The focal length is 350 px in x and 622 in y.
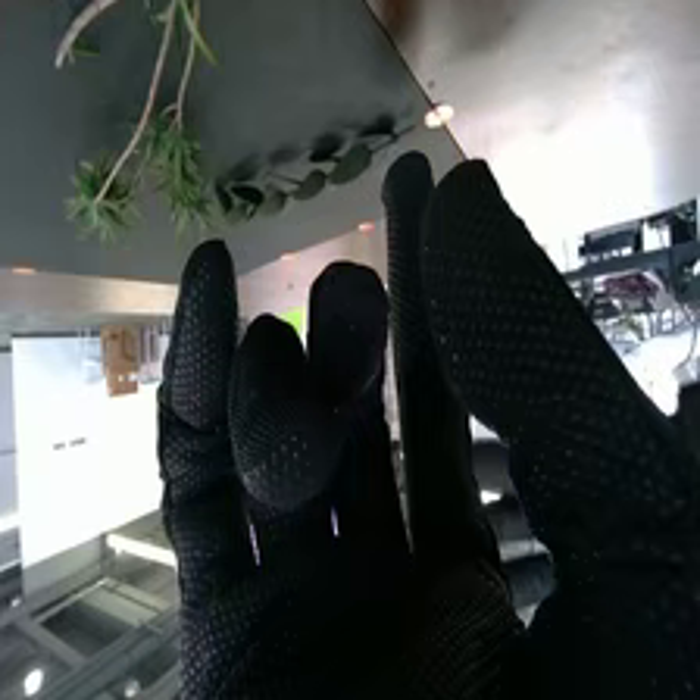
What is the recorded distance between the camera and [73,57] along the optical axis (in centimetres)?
11.5

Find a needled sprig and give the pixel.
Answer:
(101,204)

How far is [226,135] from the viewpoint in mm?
161

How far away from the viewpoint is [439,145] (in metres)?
0.201

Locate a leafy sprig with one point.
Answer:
(354, 164)

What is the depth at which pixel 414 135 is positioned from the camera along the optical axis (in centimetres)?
18.7

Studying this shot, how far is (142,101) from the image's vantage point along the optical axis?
0.136 m

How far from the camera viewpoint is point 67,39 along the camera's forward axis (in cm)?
10.8

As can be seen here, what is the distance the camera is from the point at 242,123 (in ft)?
0.512
